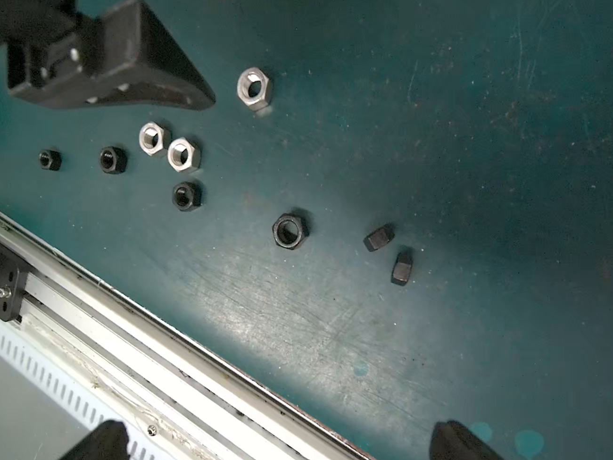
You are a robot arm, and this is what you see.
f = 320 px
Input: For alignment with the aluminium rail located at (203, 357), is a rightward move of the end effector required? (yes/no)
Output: No
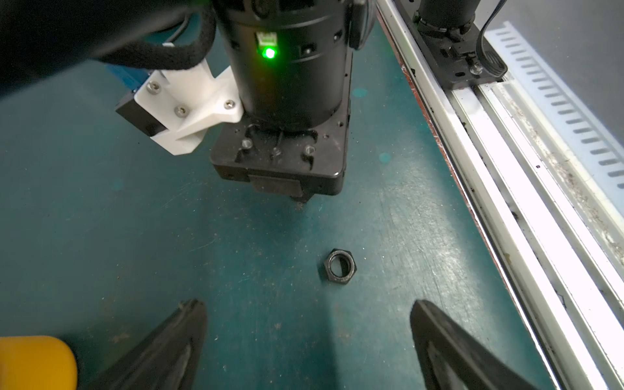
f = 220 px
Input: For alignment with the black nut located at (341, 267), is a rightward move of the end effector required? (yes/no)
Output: Yes
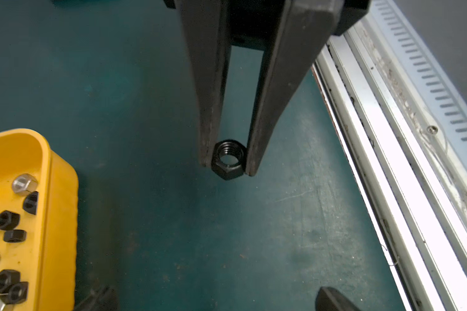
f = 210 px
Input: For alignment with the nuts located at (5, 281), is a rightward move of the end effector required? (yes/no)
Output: No
